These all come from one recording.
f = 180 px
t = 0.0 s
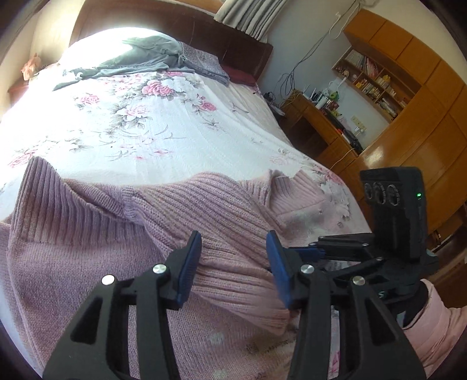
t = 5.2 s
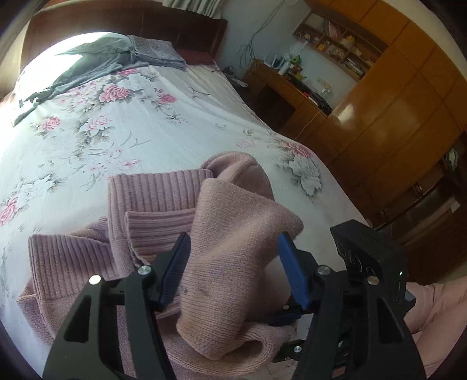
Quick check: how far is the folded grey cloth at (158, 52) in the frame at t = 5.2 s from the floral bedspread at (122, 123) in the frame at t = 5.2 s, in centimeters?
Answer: 82.7 centimeters
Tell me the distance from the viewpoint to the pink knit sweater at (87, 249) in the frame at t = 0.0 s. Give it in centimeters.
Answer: 10.2 centimeters
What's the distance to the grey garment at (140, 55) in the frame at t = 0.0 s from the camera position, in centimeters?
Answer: 65.3 centimeters
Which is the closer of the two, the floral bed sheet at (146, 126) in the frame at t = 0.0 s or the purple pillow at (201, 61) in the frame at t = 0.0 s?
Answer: the floral bed sheet
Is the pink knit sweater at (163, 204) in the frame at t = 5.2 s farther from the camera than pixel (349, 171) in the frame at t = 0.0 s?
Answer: no
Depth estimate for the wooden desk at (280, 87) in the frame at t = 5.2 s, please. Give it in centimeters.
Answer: 183.7 centimeters
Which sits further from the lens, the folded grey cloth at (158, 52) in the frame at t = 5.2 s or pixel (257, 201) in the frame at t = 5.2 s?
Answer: the folded grey cloth at (158, 52) in the frame at t = 5.2 s
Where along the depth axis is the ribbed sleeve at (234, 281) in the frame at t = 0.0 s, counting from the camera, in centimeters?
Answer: 12.1 centimeters
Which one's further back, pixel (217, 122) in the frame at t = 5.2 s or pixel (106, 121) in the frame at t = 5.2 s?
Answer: pixel (217, 122) in the frame at t = 5.2 s
